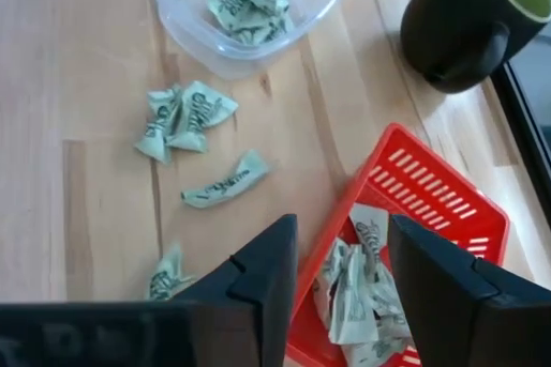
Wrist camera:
Query: How much higher or lower than the tool line is the dark green mug, as seen by the wrist camera, in centimeters? Roughly is fine. Answer in JSON. Count up as positive.
Result: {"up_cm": 7}
Query: is the red basket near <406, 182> more right than the gripper fingers
Answer in JSON.
Result: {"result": true}
Query: left or right of the gripper, the pale green-and-white wrapper near <204, 197>? Answer in JSON.
Result: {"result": "left"}
Query: Give the horizontal offset in the image from the fingertips to the dark green mug. [centimeters] Roughly is fine. Answer in JSON. Use signs: + is right.
Result: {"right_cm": 11}
